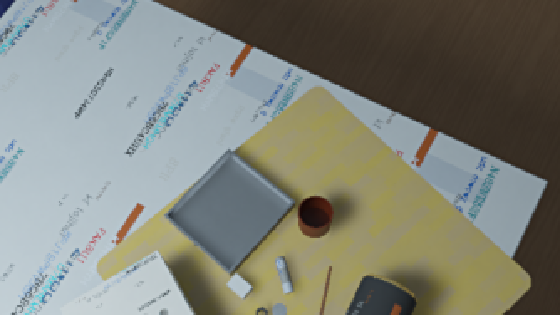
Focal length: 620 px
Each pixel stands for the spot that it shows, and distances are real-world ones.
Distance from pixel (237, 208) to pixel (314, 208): 11.1 cm
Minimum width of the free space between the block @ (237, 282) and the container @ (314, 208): 10.6 cm
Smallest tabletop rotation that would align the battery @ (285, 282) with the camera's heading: 13°
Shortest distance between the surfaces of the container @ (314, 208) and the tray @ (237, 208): 1.3 cm
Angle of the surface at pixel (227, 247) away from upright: 90°
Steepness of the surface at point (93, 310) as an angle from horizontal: 0°
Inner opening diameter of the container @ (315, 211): 4.5 cm
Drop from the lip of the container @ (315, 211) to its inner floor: 4.4 cm
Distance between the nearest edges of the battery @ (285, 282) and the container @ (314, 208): 4.4 cm
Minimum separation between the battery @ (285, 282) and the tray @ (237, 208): 3.1 cm
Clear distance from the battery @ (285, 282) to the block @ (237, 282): 4.0 cm
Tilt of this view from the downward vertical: 24°
